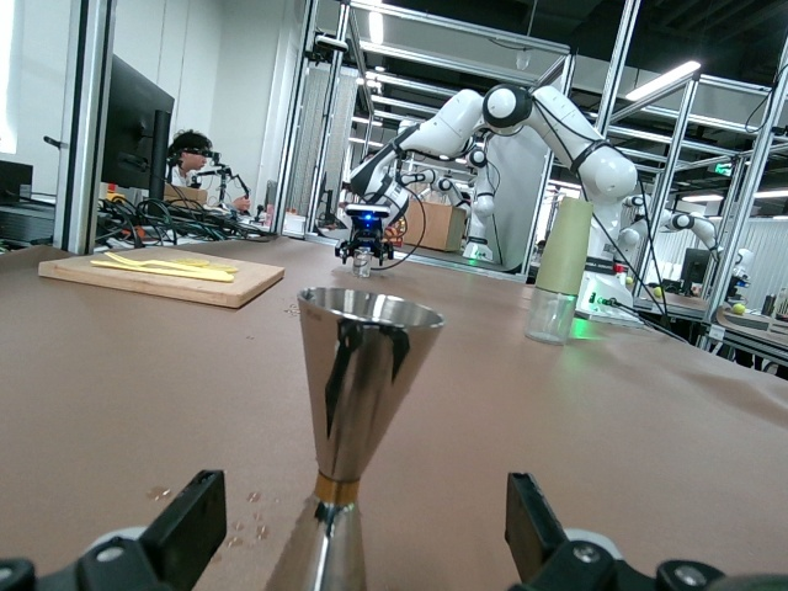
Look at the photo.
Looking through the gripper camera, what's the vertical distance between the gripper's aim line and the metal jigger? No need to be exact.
Approximately 5cm up.

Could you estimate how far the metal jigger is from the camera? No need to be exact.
Around 14cm.

